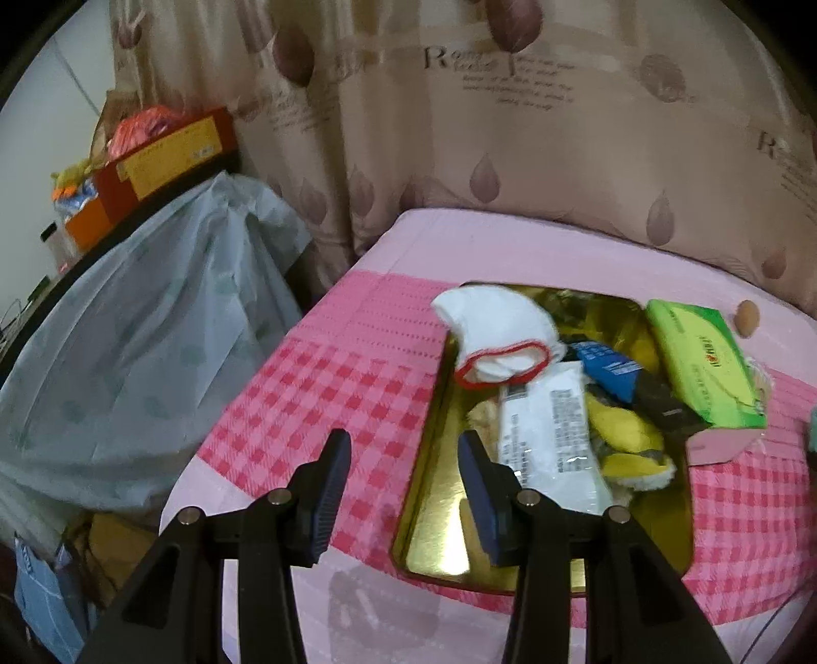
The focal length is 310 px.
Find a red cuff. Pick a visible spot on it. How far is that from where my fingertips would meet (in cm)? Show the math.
Where the fingertips would meet: pixel (402, 432), depth ~ 13.1 cm
Red cuff: pixel (477, 368), depth ~ 18.6 cm
Ahead = object depth - fingertip depth = 18.6 - 13.1 = 5.5 cm
Right of the fingertips ~ 4.5 cm
Down from the fingertips ~ -2.5 cm
Total distance = sqrt(ahead**2 + right**2 + down**2) = sqrt(5.5**2 + 4.5**2 + (-2.5)**2) = 7.5 cm
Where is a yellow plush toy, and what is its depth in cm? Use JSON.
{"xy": [626, 434], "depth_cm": 14.0}
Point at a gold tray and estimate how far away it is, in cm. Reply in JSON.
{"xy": [439, 557], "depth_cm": 16.2}
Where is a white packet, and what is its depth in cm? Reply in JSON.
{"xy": [554, 434], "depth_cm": 15.4}
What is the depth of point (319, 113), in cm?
39.5
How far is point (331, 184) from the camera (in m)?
0.478
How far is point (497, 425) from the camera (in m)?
0.181
